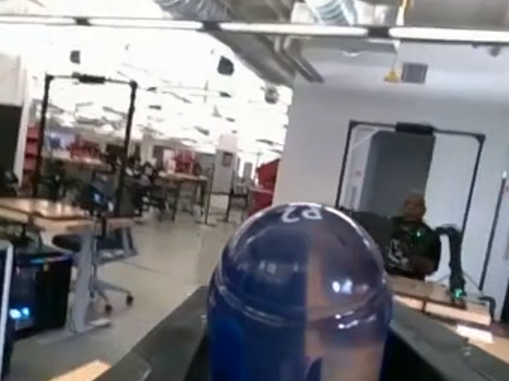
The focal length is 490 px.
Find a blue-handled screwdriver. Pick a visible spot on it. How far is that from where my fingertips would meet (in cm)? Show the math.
Where the fingertips would meet: at (276, 308), depth ≈ 10.9 cm
Blue-handled screwdriver: at (298, 327), depth ≈ 7.4 cm
Ahead = object depth - fingertip depth = 7.4 - 10.9 = -3.5 cm
Right of the fingertips ≈ 0.0 cm
Down from the fingertips ≈ -0.3 cm
Total distance = √(ahead² + right² + down²) = √((-3.5)² + 0.0² + (-0.3)²) = 3.5 cm
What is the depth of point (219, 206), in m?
5.220
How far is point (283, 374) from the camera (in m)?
0.076
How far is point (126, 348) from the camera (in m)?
3.256
